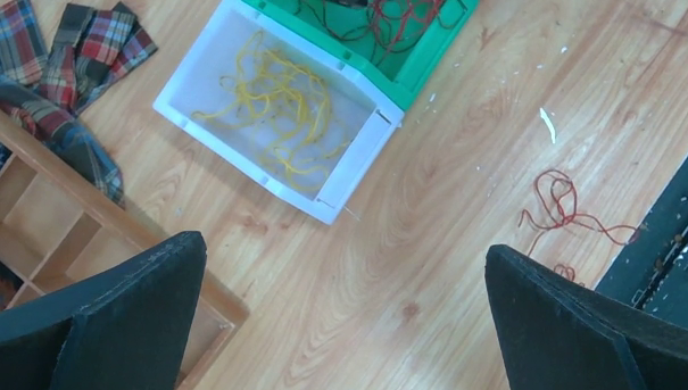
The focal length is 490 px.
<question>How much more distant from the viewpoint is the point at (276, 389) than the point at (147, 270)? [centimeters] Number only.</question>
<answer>34.8</answer>
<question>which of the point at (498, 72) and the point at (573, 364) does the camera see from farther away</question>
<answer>point at (498, 72)</answer>
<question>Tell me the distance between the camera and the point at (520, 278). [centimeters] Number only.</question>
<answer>11.8</answer>
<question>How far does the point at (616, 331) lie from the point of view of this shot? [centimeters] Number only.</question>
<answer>8.1</answer>
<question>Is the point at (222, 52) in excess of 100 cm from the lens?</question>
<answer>no</answer>
